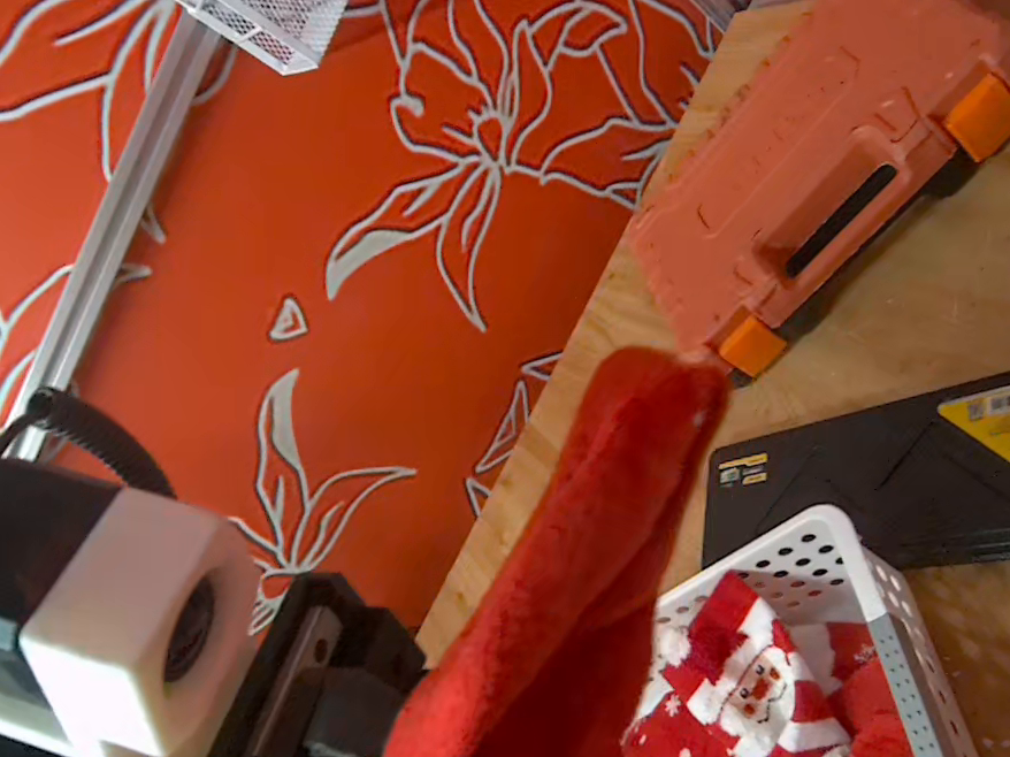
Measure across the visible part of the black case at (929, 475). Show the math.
Actual size ≈ 9.0 cm
Edge pixels: (922, 395), (937, 564)
Size in the image = √((937 − 922)² + (564 − 395)²) = 170 px
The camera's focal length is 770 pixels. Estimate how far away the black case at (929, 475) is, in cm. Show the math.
Depth = focal length × actual size / size in the image = 770 × 9.0 / 170 = 40.8 cm
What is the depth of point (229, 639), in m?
0.148
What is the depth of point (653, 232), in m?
0.656
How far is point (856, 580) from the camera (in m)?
0.368
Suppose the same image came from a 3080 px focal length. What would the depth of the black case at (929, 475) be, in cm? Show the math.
Depth = focal length × actual size / size in the image = 3080 × 9.0 / 170 = 163.1 cm
